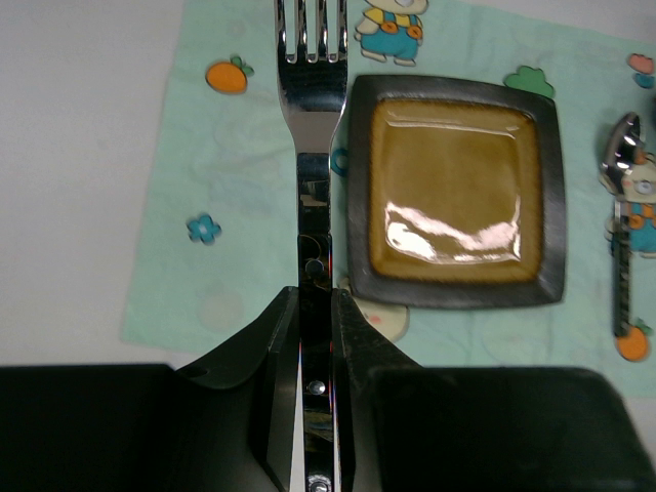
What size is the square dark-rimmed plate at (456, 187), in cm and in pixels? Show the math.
Real span ≈ 19.9 cm
Edge pixels: (455, 308), (458, 80)
Span in the image = √((458 - 455)² + (308 - 80)²) = 228 px
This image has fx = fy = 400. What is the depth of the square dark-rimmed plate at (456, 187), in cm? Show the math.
Distance = focal length · real span / span in the image = 400 · 19.9 / 228 = 34.9 cm
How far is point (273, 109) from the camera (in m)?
0.349
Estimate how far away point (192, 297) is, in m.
0.324
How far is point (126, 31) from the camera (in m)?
0.339
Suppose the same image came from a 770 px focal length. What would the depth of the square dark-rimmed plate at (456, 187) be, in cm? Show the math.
Distance = focal length · real span / span in the image = 770 · 19.9 / 228 = 67.2 cm
